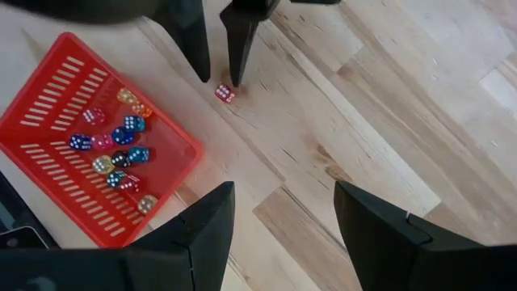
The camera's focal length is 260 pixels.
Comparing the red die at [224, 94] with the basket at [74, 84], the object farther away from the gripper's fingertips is the basket.
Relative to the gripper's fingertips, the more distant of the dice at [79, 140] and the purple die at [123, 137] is the dice.
